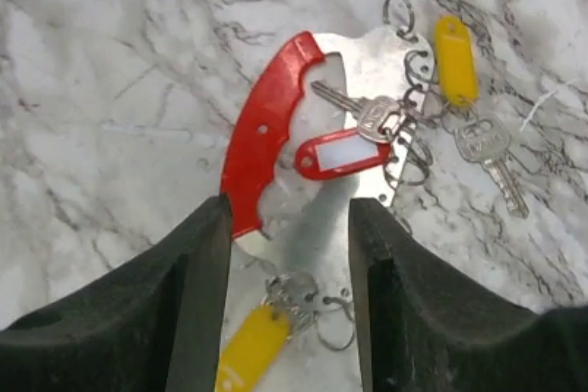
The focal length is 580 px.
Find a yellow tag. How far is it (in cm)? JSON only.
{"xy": [259, 341], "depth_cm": 27.0}
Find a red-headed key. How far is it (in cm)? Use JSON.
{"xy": [340, 154], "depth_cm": 29.2}
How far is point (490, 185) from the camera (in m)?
0.277
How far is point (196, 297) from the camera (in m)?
0.101
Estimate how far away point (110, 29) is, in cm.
33.7
